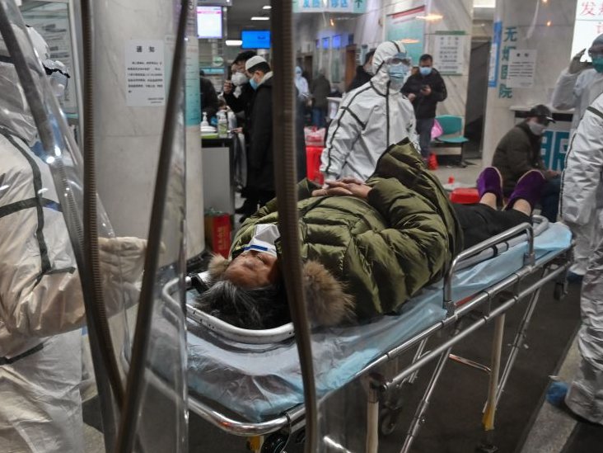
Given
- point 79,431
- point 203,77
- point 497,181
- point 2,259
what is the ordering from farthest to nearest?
point 203,77 → point 497,181 → point 79,431 → point 2,259

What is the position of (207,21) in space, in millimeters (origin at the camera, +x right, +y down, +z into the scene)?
(-603, -1306, 3710)

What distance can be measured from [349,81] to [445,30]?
4.78 m

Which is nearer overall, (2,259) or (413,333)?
(2,259)

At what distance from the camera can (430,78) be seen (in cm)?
717

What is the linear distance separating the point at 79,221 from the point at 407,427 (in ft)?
5.94

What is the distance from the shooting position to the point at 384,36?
489 centimetres

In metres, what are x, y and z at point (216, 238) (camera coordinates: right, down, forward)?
(-0.64, 0.09, 4.33)

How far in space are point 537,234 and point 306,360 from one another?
2.34 meters

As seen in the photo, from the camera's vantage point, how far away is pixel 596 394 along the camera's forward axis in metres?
2.61

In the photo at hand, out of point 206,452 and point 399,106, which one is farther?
point 399,106

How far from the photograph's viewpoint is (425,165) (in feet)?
8.28

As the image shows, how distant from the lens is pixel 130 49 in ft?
2.42

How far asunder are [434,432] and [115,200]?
219 cm

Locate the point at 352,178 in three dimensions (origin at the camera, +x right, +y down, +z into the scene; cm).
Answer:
(23, -22, 264)

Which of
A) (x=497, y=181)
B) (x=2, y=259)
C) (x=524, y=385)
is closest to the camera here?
(x=2, y=259)

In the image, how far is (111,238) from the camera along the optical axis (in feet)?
2.50

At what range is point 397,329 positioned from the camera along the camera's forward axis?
1758mm

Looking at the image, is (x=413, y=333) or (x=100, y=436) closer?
(x=100, y=436)

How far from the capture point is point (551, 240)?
8.65 ft

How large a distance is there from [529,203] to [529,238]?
1.31 metres

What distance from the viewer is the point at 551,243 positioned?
8.53 ft

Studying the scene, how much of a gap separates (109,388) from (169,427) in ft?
0.35
